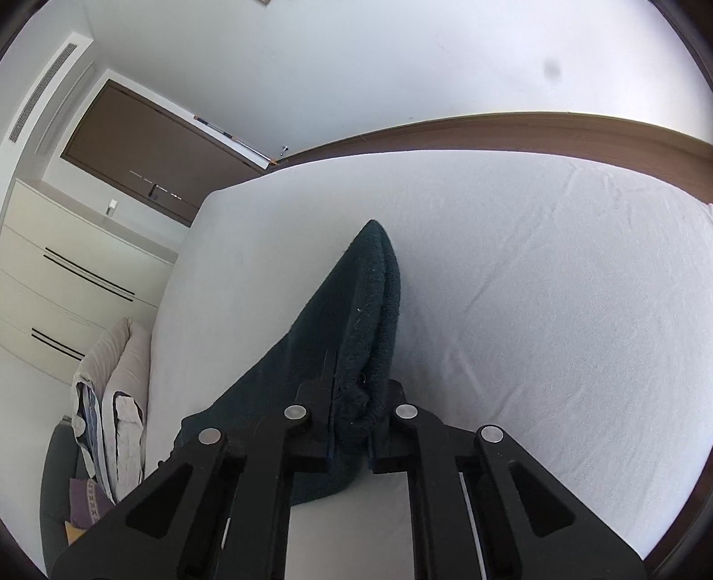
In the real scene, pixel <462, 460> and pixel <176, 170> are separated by 3.11 m, point to point.
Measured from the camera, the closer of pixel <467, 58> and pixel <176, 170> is pixel <467, 58>.
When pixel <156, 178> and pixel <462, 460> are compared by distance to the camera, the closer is pixel <462, 460>.
